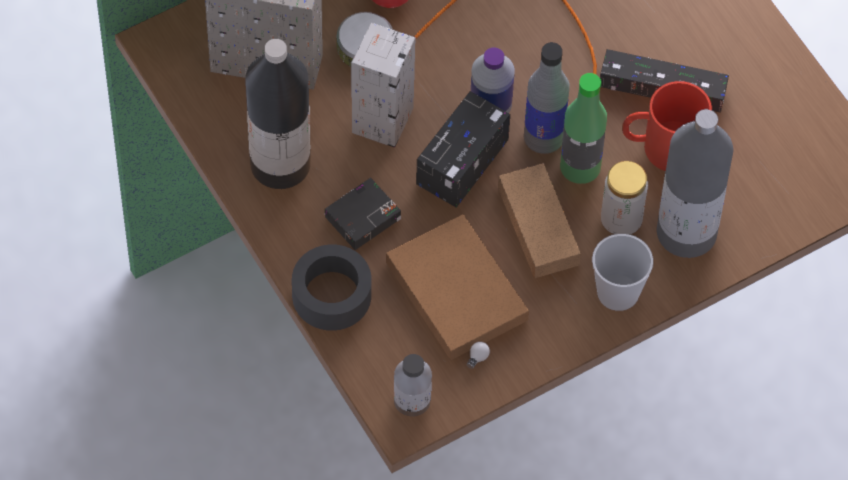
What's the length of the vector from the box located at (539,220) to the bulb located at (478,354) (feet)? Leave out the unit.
0.7

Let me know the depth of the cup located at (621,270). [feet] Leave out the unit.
15.5

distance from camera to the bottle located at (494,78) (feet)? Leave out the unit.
15.7

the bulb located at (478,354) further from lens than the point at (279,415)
no

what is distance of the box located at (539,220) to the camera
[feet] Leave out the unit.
15.6

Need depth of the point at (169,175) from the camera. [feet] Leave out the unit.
17.7

